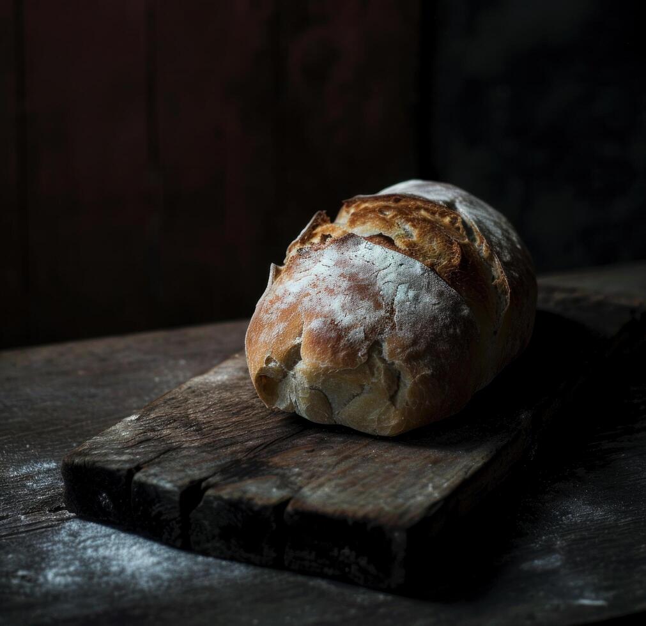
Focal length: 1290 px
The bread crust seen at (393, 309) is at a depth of 30 inches.
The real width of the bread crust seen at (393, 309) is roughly 5 inches.
